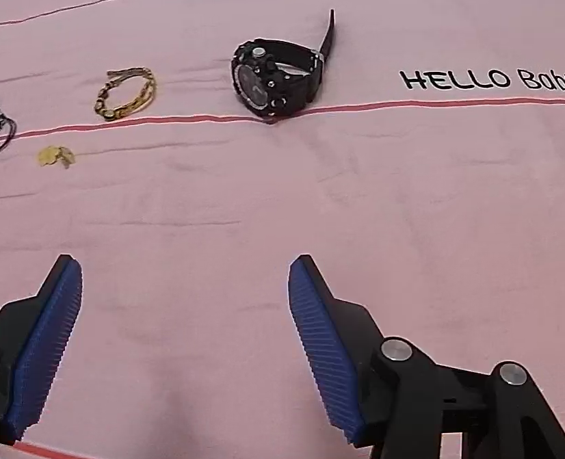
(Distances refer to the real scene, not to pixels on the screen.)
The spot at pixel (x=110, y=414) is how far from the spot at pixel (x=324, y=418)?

approx 10.7 centimeters

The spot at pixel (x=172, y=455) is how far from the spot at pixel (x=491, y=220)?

approx 22.3 centimeters

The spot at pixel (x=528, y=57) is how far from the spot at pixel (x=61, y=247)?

approx 42.8 centimeters

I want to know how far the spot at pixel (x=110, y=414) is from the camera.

Close to 19.0 centimeters.

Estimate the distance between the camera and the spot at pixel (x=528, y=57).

Maybe 33.0 centimeters.

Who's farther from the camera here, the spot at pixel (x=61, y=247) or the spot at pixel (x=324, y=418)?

It would be the spot at pixel (x=61, y=247).

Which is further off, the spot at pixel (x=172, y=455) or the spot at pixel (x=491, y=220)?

I'd go with the spot at pixel (x=491, y=220).

